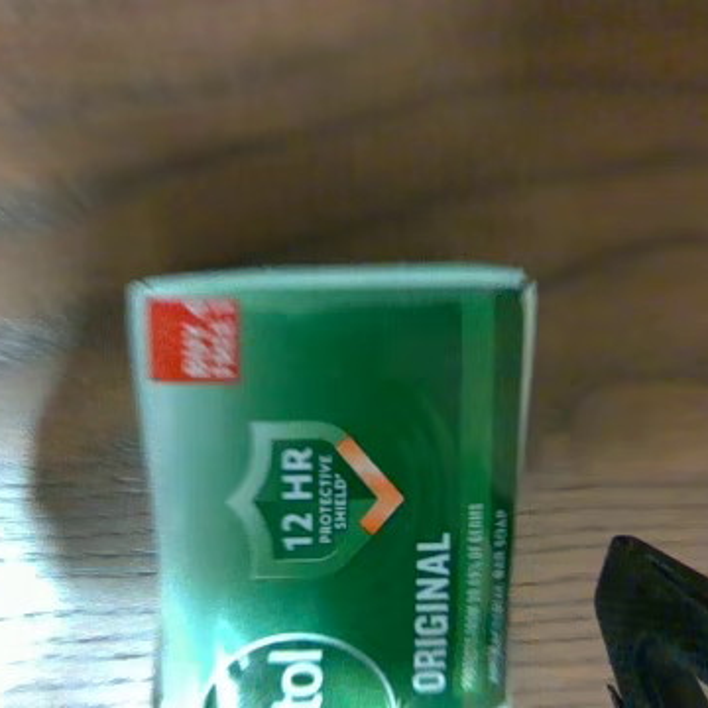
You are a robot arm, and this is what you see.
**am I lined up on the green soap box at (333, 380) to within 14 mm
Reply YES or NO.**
NO

